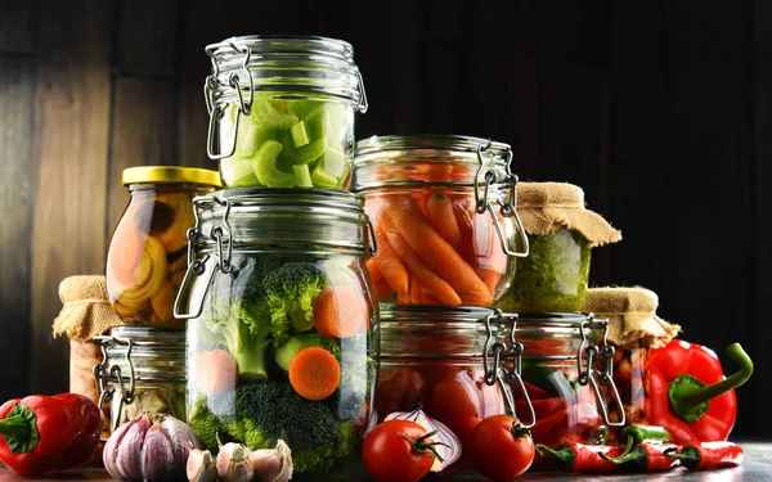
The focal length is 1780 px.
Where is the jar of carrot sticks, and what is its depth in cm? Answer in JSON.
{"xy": [440, 217], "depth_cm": 100.2}
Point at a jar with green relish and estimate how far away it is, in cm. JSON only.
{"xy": [555, 248], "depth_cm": 110.8}
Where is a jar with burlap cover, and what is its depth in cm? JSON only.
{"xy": [631, 339], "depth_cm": 119.4}
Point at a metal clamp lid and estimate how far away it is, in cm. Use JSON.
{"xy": [238, 89], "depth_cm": 96.5}
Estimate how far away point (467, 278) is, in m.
0.994
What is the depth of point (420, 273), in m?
0.989
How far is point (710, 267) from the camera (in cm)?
159.4
